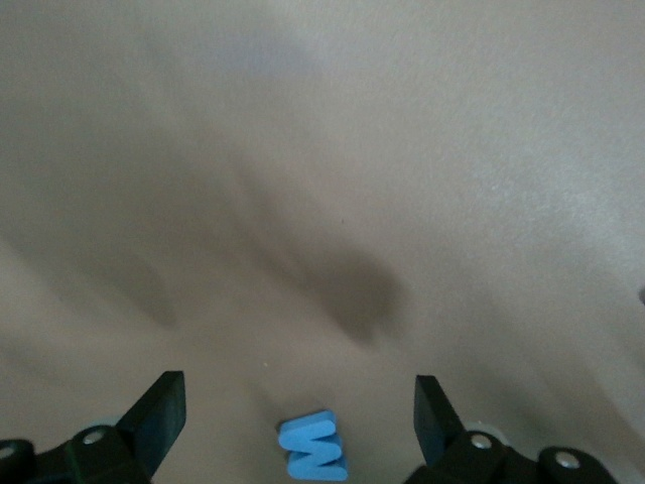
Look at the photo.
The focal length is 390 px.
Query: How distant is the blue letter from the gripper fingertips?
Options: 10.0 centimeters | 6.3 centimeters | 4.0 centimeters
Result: 6.3 centimeters
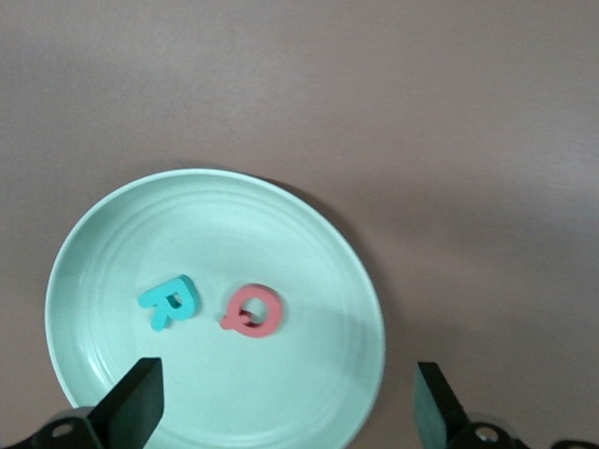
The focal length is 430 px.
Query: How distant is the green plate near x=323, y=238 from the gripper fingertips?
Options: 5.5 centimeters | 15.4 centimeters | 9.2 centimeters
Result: 9.2 centimeters
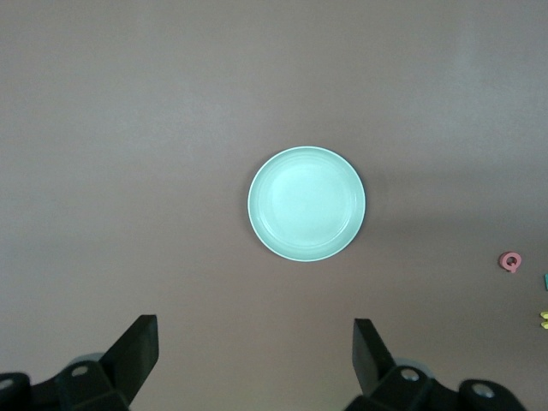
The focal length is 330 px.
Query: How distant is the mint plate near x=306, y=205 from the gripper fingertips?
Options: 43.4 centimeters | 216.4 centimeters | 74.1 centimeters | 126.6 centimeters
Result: 43.4 centimeters
